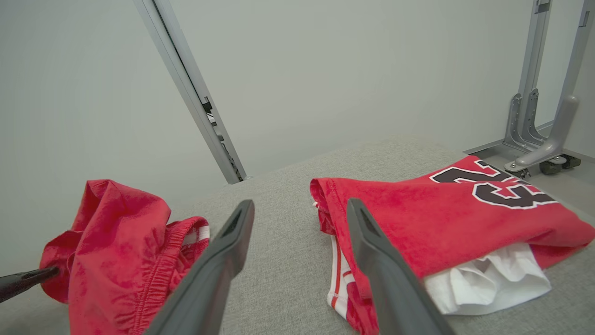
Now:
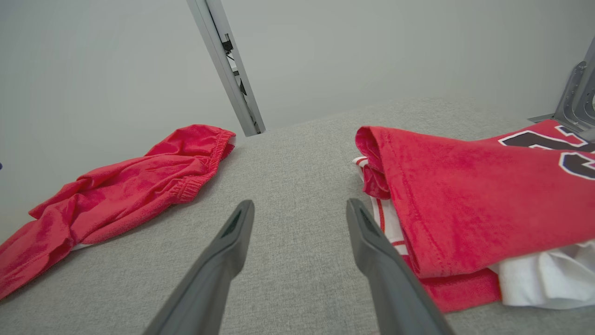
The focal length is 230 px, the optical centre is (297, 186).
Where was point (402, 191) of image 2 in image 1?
[344, 229]
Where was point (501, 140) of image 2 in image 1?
[431, 177]
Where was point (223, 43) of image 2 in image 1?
[203, 105]
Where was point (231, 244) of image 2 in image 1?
on the gripper
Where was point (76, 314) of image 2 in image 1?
out of view
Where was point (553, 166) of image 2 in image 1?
[467, 196]
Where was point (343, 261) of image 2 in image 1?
[307, 293]
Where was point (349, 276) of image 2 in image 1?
[312, 306]
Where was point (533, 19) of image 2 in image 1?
[468, 64]
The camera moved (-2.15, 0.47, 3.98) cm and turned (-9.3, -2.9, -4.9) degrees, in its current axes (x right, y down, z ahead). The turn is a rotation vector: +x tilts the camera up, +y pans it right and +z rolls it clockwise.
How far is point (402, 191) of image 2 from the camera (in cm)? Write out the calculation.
Match in image 1: (344, 229)
Lens distortion: small
Corrected for the turn = (344, 229) rotated by (9.3, 2.9, 4.9) degrees = (353, 196)
Disparity in x = 353 - 402 = -49 px
Pixels from centre = 353 - 297 = 56 px
Depth = (focal length * move right - pixels from centre * move ahead) / disparity = (230 * (-2.15) - 56 * 3.98) / (-49) = (-494.5 - 222.88) / (-49) = -717.38 / (-49) = 14.6 cm
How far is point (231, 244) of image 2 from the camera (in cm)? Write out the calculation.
Match in image 1: it moves with the camera, so can't triangulate
Depth by eye ~ 7.9 cm
